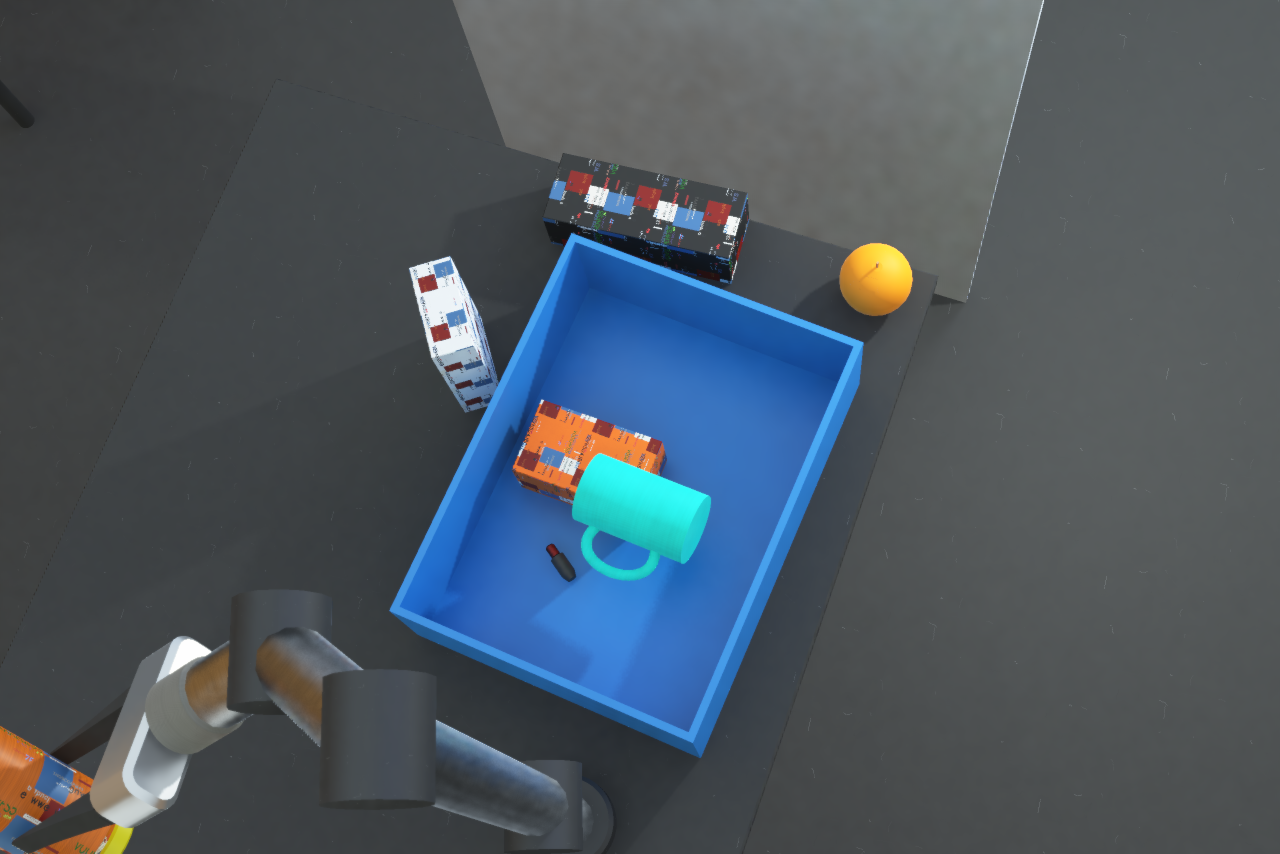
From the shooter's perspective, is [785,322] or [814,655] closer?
[785,322]

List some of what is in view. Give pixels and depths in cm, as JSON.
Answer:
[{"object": "mug", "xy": [638, 514], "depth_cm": 151.1}]

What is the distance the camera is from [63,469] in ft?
8.80

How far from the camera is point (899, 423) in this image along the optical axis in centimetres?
257.8

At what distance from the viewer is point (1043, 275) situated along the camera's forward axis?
8.626ft

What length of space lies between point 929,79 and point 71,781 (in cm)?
129.8

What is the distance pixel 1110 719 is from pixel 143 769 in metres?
1.66

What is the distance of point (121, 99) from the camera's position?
2876 mm

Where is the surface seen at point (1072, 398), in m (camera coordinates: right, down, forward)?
(0.661, -0.044, 2.565)

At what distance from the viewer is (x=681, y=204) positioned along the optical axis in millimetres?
1673

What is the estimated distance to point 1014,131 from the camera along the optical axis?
106.58 inches

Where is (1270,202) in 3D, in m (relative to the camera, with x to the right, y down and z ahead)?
(0.989, -0.352, 2.631)

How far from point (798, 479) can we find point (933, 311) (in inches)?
46.18

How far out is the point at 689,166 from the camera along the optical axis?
2518 mm

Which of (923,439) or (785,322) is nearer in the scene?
(785,322)

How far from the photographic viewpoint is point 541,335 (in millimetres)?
1623

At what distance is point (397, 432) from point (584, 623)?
0.28 m

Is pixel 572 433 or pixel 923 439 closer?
pixel 572 433
